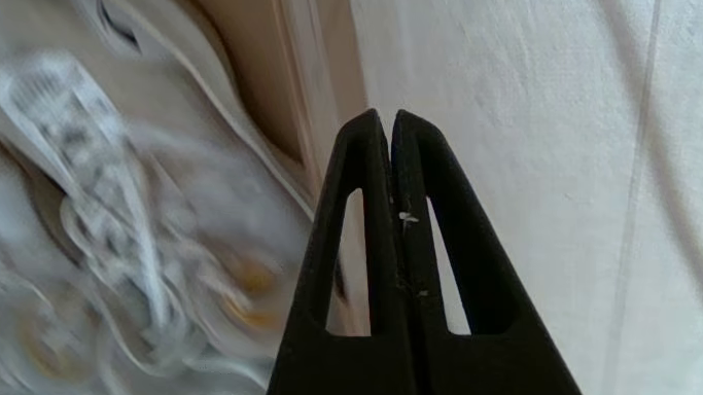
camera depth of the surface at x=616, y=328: 42.1 cm
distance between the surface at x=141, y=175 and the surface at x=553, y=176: 21.1 cm
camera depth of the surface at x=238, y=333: 31.6 cm
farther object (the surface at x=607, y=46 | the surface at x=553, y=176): the surface at x=553, y=176
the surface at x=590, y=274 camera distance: 39.6 cm
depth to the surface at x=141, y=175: 30.1 cm
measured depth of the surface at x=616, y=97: 32.4 cm
